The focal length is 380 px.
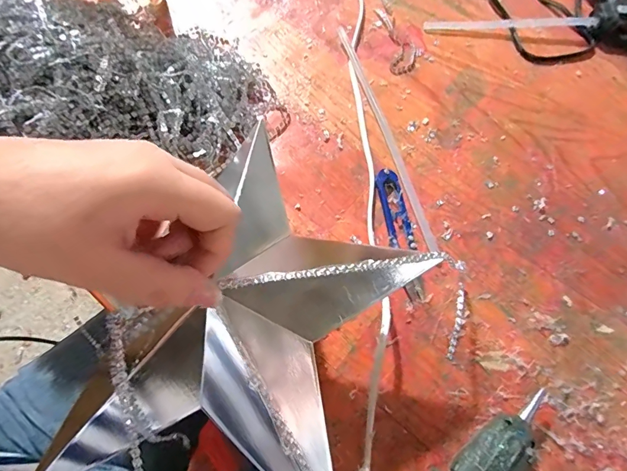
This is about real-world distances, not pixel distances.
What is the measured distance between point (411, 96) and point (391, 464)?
32.7cm

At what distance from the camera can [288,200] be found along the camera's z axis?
1.105 ft

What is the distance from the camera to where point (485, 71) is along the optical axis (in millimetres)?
399

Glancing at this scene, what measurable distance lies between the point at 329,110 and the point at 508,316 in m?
0.25

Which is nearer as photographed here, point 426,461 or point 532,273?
point 426,461

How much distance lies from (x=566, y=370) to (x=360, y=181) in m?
0.22

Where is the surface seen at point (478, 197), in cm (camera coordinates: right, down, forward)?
(14.8, -3.4, 34.1)

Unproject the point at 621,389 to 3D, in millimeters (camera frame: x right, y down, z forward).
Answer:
(228, 113, 280)

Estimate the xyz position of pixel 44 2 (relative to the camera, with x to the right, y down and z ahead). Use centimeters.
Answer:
(-21.8, -18.9, 30.8)

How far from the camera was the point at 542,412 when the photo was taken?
274mm

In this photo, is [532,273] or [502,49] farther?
[502,49]

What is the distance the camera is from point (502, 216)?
33.5cm

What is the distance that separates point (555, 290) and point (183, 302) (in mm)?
288

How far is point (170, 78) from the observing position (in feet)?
1.06

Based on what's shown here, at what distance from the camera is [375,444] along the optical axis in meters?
0.27

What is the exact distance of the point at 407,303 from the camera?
0.30 m

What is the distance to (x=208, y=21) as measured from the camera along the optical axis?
0.41m

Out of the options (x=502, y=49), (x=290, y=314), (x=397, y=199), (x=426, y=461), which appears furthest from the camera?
(x=502, y=49)

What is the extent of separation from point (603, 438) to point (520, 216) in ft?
0.57

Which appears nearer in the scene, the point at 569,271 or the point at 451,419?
the point at 451,419

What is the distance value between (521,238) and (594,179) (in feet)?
0.32

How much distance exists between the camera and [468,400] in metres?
0.28

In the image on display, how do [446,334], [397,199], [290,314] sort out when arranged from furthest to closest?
[397,199], [446,334], [290,314]
